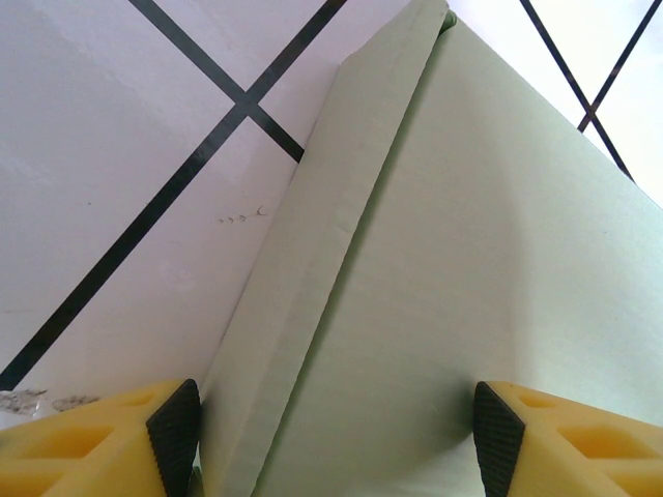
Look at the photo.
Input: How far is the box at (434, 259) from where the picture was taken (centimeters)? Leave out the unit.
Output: 8.5
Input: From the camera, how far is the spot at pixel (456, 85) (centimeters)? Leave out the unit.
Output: 8.5
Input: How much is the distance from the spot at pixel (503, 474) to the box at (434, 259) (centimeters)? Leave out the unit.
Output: 4.4
